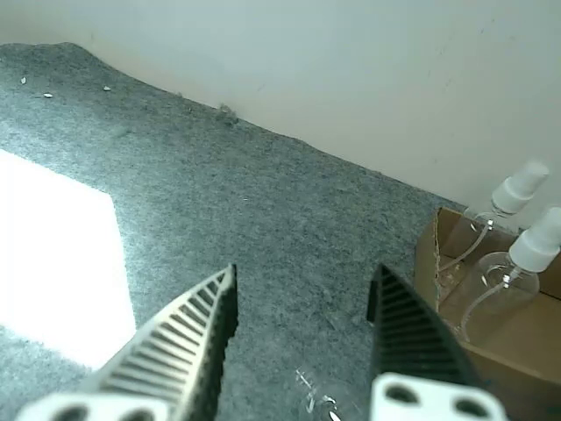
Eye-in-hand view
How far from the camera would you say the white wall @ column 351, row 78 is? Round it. I'd estimate 0.52 m.
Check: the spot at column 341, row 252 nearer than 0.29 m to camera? No.
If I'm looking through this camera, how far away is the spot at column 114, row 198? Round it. Maybe 0.42 m.
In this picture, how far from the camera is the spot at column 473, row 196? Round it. I'd estimate 0.57 m.
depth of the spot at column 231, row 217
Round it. That's 0.44 m.
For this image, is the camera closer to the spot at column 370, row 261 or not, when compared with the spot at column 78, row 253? No.
